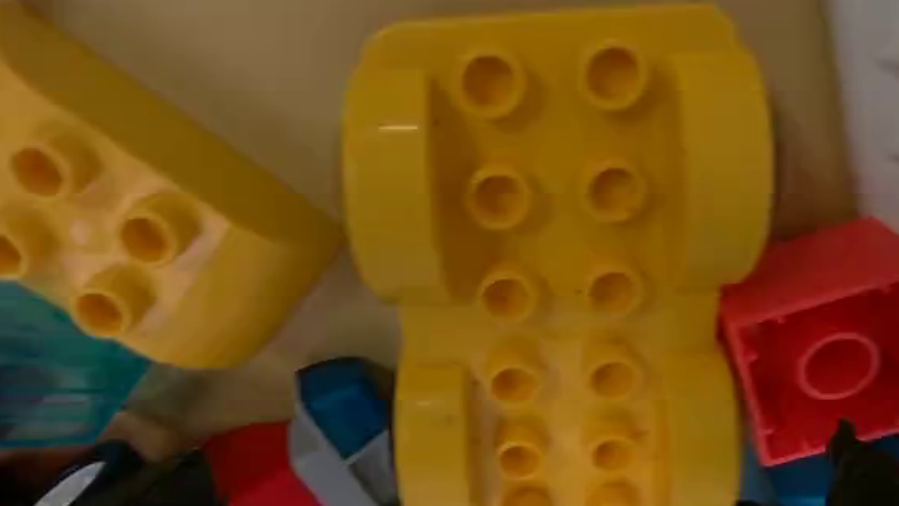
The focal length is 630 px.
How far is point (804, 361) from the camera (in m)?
0.103
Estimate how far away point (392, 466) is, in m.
0.122
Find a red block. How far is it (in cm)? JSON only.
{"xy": [838, 350], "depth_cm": 10.8}
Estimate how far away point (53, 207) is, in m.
0.091
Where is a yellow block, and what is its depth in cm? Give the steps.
Pixel: (139, 215)
Opposite edges: (48, 296), (177, 109)
Apparent span = √((177 − 48)² + (296 − 109)²) = 227 px
Actual span ≈ 3.5 cm
Distance = focal length × actual span / apparent span = 630 × 3.5 / 227 = 9.7 cm
